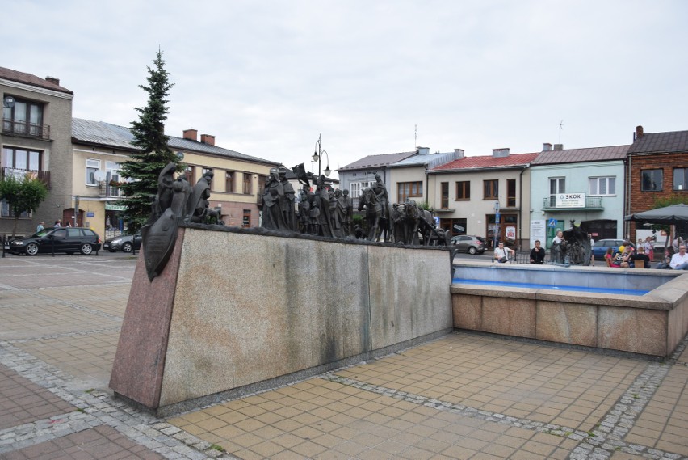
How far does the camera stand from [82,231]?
89.4 feet

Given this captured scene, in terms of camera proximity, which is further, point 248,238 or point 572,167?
point 572,167

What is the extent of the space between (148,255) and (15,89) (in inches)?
1355

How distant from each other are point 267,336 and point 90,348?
3.02 m

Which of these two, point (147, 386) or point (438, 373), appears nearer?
point (147, 386)

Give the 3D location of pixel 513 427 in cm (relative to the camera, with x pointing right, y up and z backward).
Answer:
(148, -172, -466)

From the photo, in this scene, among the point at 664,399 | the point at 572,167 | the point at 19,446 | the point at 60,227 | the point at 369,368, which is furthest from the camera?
the point at 572,167

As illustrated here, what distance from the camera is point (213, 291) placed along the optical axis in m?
5.05

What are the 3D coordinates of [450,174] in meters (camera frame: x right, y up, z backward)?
(9.00, 4.72, -45.19)

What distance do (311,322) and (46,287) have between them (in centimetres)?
1003

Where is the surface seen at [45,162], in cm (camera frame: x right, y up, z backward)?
(-1924, 437, -3438)

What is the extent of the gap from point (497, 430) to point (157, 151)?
2533 centimetres

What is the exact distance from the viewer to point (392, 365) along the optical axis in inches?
268

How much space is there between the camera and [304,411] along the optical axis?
4.96m

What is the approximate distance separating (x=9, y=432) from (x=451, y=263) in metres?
7.17

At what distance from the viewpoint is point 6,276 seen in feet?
50.9

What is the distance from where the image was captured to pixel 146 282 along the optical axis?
5043 millimetres

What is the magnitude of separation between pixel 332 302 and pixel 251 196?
41.9 metres

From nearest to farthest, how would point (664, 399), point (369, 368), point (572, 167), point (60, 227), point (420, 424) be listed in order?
point (420, 424) < point (664, 399) < point (369, 368) < point (60, 227) < point (572, 167)

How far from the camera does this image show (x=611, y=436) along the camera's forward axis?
14.7ft

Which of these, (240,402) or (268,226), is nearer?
(240,402)

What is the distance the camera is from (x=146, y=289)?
16.5 ft

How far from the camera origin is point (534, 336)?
8289 millimetres
